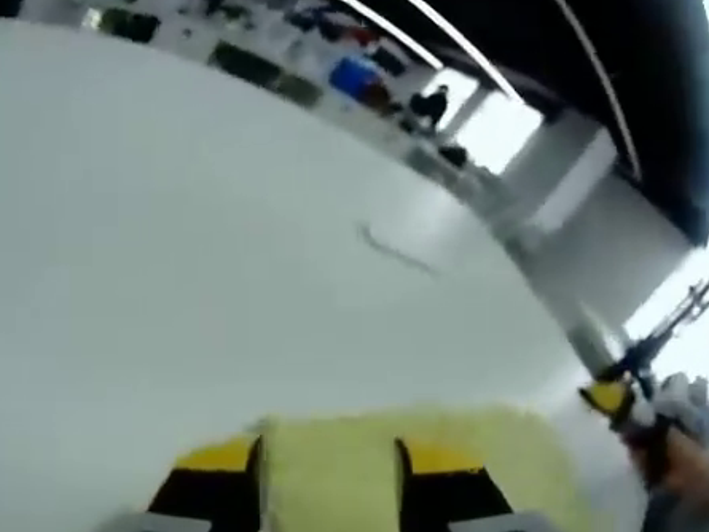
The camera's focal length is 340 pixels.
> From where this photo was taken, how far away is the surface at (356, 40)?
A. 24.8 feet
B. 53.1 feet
A
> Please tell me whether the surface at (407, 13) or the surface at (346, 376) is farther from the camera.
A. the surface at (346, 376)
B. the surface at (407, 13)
B
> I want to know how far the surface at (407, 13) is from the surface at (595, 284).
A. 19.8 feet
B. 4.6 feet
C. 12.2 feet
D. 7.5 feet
A
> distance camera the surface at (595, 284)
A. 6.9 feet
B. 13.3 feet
B
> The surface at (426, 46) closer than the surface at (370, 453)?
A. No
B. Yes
A
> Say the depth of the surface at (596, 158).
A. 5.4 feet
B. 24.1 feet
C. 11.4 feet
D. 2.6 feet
C
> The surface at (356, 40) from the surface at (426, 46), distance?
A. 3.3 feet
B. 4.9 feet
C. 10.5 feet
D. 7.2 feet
D
